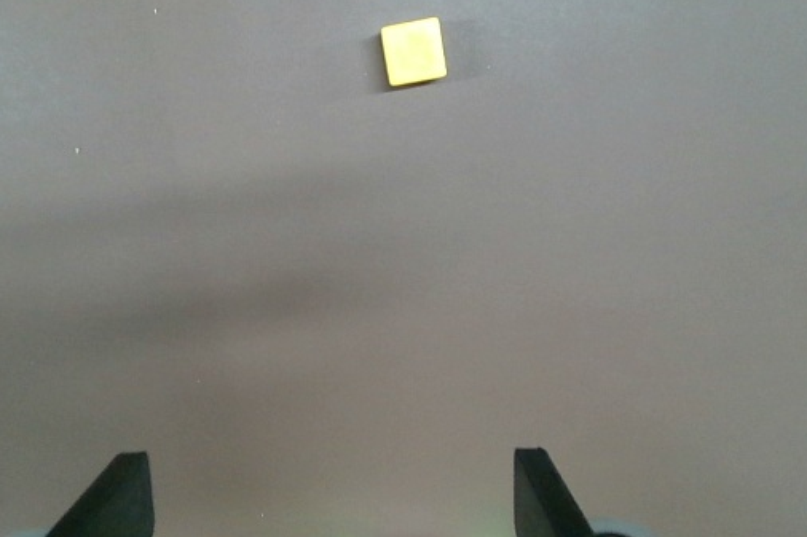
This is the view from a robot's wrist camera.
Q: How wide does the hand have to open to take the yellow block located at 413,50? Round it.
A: ~5 centimeters
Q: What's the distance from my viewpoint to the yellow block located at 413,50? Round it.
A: ~52 centimeters
